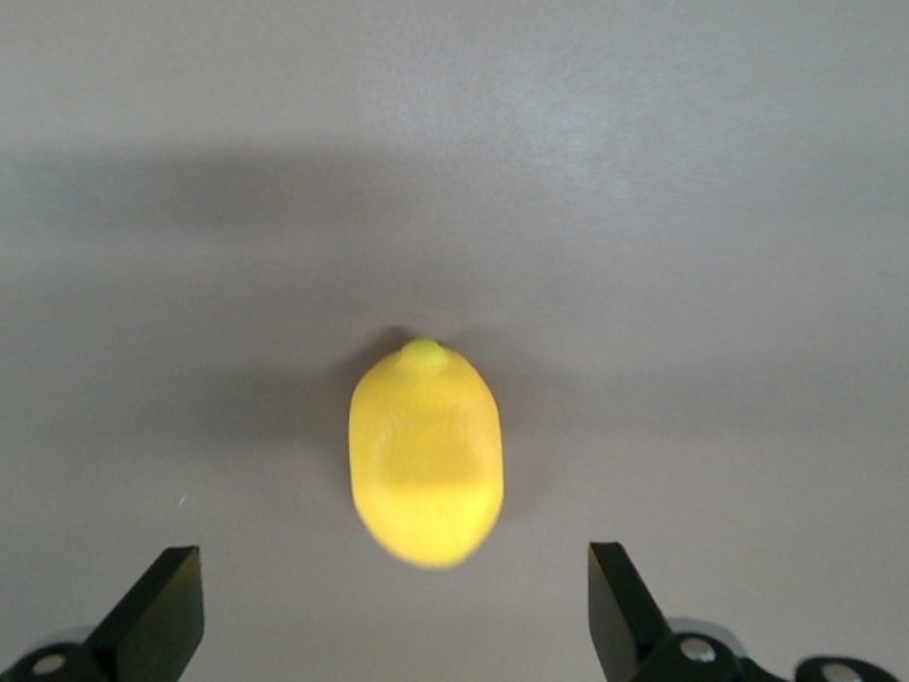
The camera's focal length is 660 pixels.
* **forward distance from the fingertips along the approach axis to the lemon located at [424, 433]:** 7 cm
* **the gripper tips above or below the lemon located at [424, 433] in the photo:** below
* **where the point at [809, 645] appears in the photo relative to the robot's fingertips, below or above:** below
